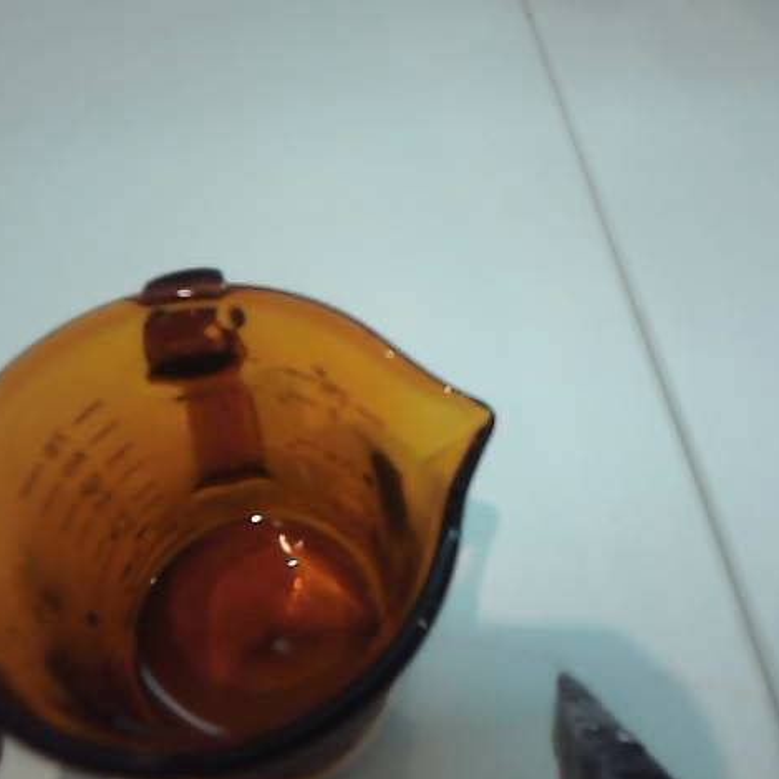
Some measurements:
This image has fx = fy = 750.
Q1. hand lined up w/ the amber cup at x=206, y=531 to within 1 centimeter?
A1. no

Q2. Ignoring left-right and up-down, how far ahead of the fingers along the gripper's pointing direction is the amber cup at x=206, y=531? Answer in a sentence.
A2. The approach depth from the fingertips to the amber cup at x=206, y=531 is about 4.6 centimeters.

